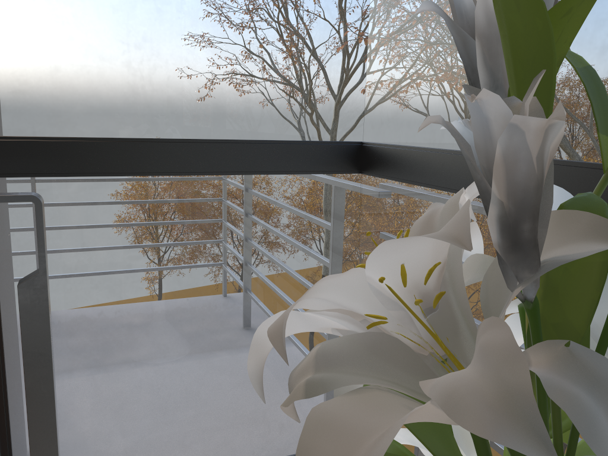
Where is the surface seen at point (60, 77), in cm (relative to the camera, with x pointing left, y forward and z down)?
(155, 334, -92)

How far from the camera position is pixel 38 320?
100 cm

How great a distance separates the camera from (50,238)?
3.34 m

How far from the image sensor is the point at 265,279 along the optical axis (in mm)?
7048

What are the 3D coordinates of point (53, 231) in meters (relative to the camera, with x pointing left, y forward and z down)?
(1.58, 3.32, 0.05)

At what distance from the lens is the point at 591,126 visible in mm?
11690

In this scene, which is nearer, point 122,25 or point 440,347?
point 440,347

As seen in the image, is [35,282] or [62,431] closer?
[35,282]

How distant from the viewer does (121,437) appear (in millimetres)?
5583

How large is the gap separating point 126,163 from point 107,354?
5198 millimetres

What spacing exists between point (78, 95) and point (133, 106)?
0.34 m

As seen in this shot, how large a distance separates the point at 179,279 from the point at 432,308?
3.47 metres

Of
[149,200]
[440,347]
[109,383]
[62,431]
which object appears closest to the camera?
[440,347]

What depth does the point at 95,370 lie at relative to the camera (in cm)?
581

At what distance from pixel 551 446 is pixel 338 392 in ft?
0.71

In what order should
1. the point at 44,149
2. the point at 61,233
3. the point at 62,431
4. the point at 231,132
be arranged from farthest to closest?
1. the point at 62,431
2. the point at 231,132
3. the point at 61,233
4. the point at 44,149

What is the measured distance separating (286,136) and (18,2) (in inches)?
77.7

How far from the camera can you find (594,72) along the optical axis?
400 millimetres

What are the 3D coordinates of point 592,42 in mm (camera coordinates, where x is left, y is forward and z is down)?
(-1562, 2853, -977)

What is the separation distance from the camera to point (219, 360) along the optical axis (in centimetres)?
656

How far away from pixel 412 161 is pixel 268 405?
5430 mm

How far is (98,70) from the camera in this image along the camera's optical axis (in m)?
3.45

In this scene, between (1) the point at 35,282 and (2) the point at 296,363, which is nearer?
(1) the point at 35,282
